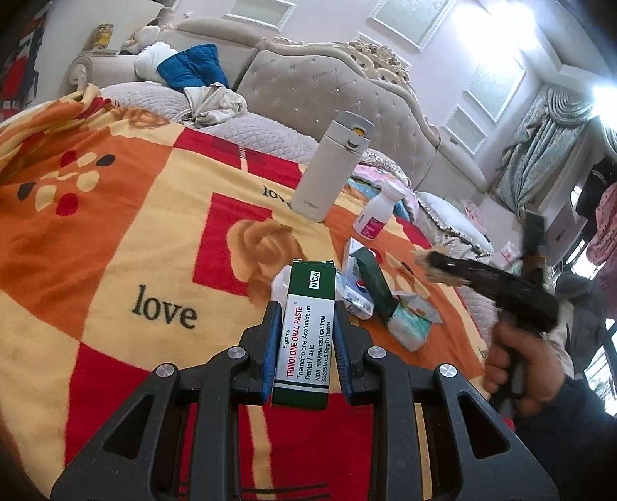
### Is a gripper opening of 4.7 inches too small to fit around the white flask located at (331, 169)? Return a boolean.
False

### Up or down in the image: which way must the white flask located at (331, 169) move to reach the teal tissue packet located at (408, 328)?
Down.

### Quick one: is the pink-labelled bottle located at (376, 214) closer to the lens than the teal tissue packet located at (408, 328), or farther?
Farther.

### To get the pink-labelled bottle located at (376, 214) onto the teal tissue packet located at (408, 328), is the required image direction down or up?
Down.

